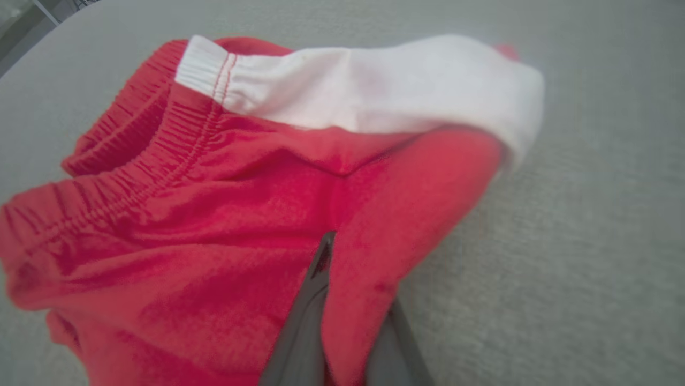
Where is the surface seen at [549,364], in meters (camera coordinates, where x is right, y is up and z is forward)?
(0.061, -0.044, 0.076)

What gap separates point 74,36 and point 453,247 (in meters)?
0.501

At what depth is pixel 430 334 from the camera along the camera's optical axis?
86 mm

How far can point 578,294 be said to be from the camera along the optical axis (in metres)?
0.081

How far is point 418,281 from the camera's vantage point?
0.093m

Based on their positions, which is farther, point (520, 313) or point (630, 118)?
point (630, 118)

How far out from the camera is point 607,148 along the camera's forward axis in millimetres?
99

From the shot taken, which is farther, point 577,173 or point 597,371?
point 577,173

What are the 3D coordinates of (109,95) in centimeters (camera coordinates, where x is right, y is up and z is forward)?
(-18.7, 9.7, 20.5)

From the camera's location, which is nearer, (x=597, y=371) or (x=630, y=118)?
(x=597, y=371)

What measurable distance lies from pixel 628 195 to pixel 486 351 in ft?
0.250

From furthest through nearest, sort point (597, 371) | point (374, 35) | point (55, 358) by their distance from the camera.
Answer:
1. point (374, 35)
2. point (55, 358)
3. point (597, 371)

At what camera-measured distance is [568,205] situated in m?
0.093

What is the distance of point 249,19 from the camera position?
0.212 m

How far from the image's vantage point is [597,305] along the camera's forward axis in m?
0.079

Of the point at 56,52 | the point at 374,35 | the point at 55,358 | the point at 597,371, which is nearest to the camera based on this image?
the point at 597,371

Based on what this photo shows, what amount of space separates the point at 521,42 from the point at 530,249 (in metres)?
0.117

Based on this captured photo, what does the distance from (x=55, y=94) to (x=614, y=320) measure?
420 millimetres

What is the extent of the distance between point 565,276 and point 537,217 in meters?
0.022

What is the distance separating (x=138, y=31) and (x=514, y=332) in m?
0.387

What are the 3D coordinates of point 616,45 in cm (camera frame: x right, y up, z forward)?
(13.8, 8.6, 12.4)

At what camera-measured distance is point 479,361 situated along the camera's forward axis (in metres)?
0.080

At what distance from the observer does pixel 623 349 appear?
7.3cm
